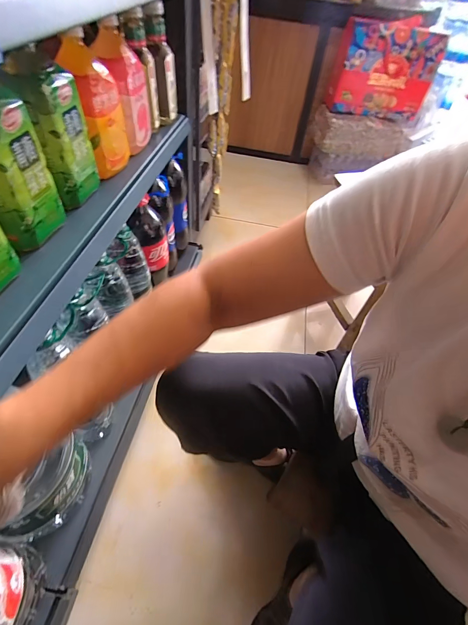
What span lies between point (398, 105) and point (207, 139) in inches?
45.80

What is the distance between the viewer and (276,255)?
0.282m

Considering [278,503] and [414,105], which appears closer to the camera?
[278,503]

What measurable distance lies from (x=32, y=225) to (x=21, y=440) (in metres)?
0.292

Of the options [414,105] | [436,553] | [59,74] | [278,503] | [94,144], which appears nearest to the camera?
[436,553]

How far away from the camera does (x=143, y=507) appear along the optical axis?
0.711 meters

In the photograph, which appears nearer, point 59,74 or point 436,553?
point 436,553

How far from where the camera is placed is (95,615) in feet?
1.927

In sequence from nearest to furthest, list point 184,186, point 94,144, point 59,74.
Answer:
point 59,74, point 94,144, point 184,186

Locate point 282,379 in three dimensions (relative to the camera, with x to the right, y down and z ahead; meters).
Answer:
(0.077, 0.106, 0.493)

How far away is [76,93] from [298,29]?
150.1cm

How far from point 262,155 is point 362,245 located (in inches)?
76.09

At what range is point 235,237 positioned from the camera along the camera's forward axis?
4.972 feet

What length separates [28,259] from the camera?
1.392 ft

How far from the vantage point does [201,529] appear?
702 mm

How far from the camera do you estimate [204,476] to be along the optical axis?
759mm

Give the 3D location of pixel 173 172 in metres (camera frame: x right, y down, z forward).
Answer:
(-0.167, -0.385, 0.862)

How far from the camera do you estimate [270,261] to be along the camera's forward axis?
0.283m

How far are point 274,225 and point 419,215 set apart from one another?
1.407m

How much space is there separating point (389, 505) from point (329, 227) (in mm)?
308

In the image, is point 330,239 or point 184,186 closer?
point 330,239

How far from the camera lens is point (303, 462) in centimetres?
58.5

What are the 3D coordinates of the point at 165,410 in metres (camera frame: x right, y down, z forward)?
(-0.098, 0.139, 0.446)
